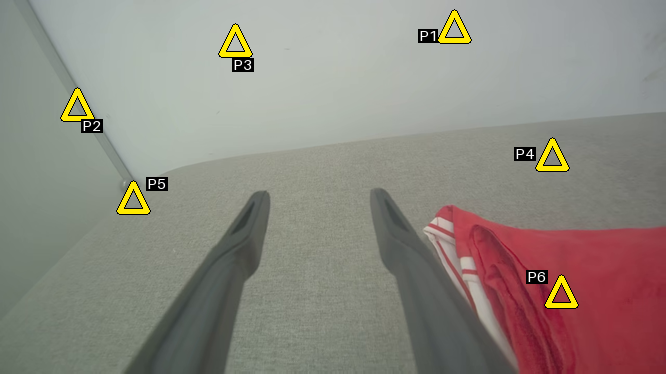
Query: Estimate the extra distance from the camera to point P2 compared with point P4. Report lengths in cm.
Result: About 28.7 cm
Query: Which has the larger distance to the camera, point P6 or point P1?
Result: Point P1
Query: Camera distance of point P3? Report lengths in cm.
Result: About 56.1 cm
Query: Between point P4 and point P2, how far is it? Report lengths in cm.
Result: About 100.6 cm
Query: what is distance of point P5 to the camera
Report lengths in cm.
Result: About 42.4 cm
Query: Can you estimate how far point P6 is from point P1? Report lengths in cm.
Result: About 55.8 cm
